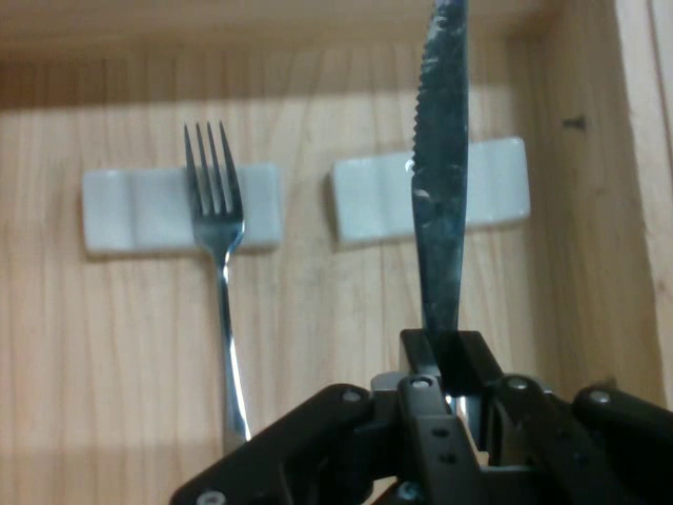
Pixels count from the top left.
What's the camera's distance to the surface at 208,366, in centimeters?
Approx. 34.0 centimeters
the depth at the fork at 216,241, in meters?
Approx. 0.331 meters
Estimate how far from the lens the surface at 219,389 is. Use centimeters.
Approx. 33.9 centimeters
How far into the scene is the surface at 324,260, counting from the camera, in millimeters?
Approx. 347 millimeters
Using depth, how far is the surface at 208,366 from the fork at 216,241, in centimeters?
Approx. 6.8 centimeters
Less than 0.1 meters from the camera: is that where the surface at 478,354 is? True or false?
False
